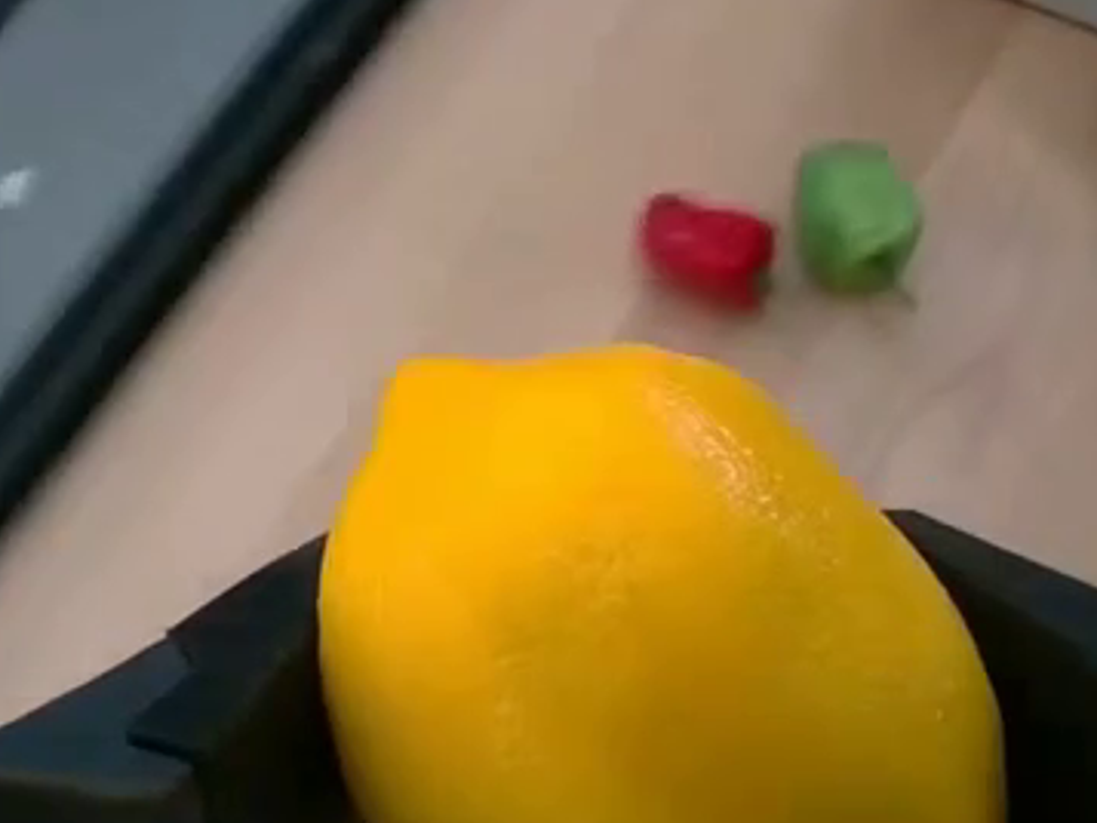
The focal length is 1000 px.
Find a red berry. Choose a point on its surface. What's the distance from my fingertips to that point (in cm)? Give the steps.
Where the fingertips would meet: at (644, 575), depth ≈ 11.0 cm
Red berry: at (705, 244), depth ≈ 24.4 cm
Forward = object depth - fingertip depth = 24.4 - 11.0 = 13.4 cm
Right of the fingertips ≈ 2.7 cm
Down from the fingertips ≈ -5.8 cm
Total distance = √(forward² + right² + down²) = √(13.4² + 2.7² + (-5.8)²) = 14.8 cm
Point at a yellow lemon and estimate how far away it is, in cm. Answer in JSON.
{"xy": [652, 649], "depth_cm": 6.7}
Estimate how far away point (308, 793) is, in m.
0.077
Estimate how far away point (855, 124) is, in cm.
27.2
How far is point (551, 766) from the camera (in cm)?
6.6
